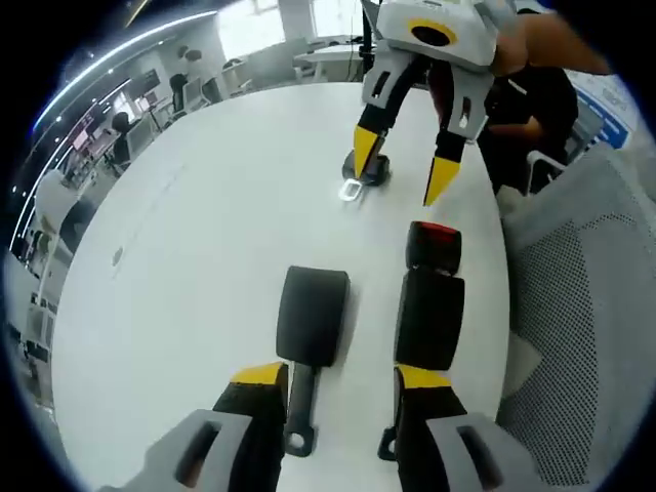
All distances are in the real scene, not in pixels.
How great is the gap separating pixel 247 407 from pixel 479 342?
0.18 metres

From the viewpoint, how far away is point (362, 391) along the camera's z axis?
140mm

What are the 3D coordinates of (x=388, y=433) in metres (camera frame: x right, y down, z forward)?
(0.039, 0.128, 0.121)

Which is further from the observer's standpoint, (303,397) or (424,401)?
(303,397)

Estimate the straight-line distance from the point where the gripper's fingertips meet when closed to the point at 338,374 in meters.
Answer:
0.04

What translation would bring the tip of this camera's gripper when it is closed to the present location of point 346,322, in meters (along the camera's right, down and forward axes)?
(0.005, -0.009, 0.052)

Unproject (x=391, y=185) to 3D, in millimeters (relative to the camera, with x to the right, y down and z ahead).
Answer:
(63, -86, 236)

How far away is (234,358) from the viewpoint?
0.16 meters

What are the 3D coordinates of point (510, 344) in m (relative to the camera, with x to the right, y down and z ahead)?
(0.171, 0.084, 0.151)

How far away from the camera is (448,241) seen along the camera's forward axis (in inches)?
6.60

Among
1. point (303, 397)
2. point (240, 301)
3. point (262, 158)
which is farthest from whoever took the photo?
point (262, 158)

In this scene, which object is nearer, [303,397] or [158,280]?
[303,397]

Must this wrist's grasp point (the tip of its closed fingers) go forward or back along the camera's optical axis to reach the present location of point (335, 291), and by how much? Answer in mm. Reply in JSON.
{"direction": "forward", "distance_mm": 40}

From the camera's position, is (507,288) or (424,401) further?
(507,288)

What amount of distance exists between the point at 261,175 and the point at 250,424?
274 millimetres

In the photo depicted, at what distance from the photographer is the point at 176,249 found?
213mm

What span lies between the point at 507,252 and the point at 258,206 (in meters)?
0.30

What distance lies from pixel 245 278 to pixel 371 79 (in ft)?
0.68

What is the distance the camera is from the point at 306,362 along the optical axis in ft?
0.47

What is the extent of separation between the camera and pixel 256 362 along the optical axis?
156 millimetres

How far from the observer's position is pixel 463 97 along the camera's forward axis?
111 millimetres

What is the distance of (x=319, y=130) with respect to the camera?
308mm

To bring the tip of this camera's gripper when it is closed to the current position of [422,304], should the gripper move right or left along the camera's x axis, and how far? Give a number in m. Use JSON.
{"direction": "right", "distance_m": 0.056}

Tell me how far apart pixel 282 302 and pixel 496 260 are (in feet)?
0.69

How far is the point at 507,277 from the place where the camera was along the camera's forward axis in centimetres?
17.3

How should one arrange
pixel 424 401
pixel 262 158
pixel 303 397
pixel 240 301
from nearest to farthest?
pixel 424 401
pixel 303 397
pixel 240 301
pixel 262 158

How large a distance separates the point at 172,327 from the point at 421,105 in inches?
22.54
